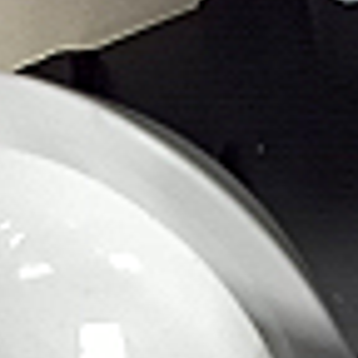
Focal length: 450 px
Work out how far the white bowl seen at column 17, row 271 is from the point at column 320, row 191. Answer in metres.

I get 0.302 metres.

Which one's nearer, the point at column 305, row 96 or the white bowl seen at column 17, row 271?

The white bowl seen at column 17, row 271 sits closer.

How far is the point at column 320, row 191 from where the picture was taken? Answer in metres.

0.409 metres or so.

What's the camera's distance to the point at column 86, row 191? Answer in metres.

Close to 0.166 metres.

Work out how far the point at column 121, row 231 is from the camera's viewpoint. Answer in metres.

0.169 metres or so.

Depth to the point at column 22, row 32, please. Answer in metres.

Approximately 1.042 metres.

I want to know how far the point at column 221, row 17 is from the camera. Answer in metres.

0.487 metres or so.

What's the range from the camera to the point at column 86, row 236? Answer in metres.

Its depth is about 0.174 metres.

